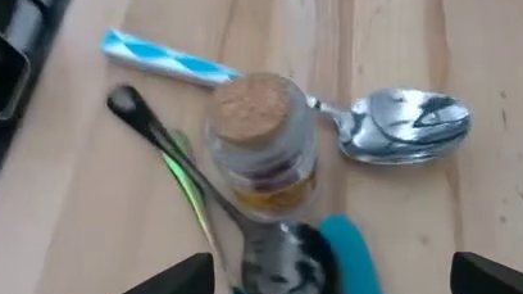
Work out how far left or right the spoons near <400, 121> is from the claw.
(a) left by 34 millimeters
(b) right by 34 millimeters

b

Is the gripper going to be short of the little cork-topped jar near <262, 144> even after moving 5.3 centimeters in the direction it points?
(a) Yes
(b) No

b

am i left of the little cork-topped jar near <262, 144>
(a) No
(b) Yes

a

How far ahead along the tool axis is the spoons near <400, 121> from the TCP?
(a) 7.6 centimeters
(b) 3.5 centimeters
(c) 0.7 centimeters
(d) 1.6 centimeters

a

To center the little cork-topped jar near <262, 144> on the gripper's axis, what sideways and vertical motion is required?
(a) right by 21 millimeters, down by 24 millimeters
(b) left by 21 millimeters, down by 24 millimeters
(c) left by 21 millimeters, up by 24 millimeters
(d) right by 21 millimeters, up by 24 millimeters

c

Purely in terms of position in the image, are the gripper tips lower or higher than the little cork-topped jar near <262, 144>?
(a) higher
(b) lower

b

